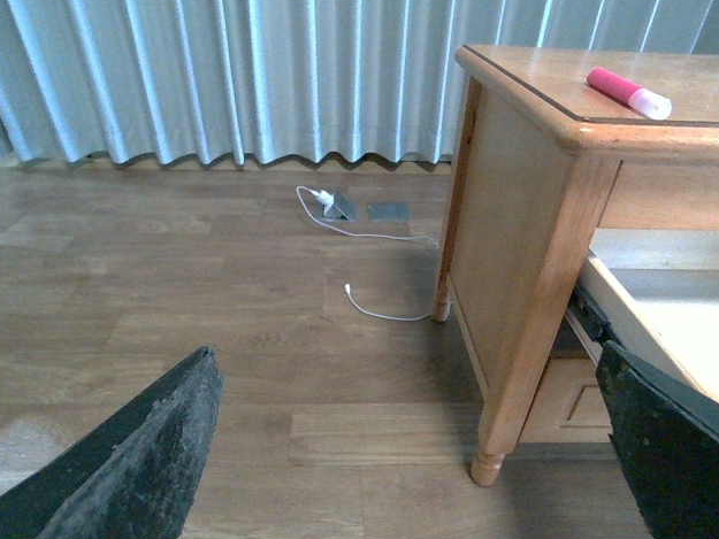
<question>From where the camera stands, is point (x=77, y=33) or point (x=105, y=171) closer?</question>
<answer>Point (x=77, y=33).</answer>
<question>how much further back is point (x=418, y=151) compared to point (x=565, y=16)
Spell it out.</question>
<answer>Thirty-one centimetres.</answer>
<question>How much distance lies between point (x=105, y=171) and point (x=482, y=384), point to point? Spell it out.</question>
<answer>One hundred fifty-four centimetres.</answer>
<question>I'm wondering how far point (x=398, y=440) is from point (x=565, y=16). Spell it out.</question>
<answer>One hundred forty-three centimetres.</answer>
